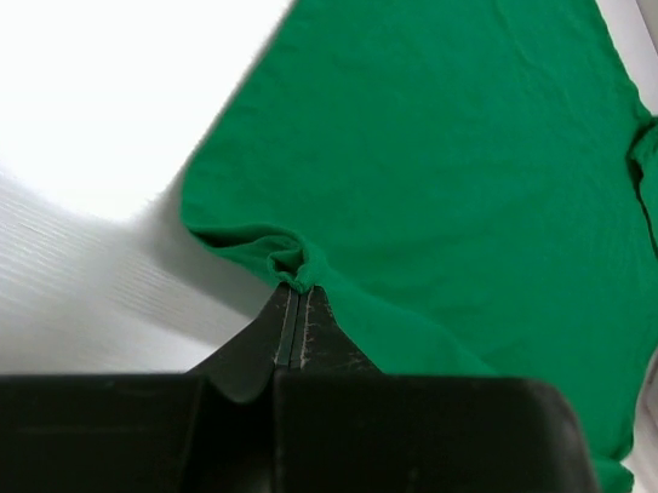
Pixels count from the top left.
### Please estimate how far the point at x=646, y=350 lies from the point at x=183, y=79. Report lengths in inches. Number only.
23.8

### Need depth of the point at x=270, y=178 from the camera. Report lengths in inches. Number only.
9.7

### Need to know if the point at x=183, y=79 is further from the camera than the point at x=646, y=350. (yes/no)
no

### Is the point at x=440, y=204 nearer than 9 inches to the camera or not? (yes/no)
no

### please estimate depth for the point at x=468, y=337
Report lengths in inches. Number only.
14.2

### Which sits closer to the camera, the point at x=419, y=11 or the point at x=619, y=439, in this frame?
point at x=419, y=11

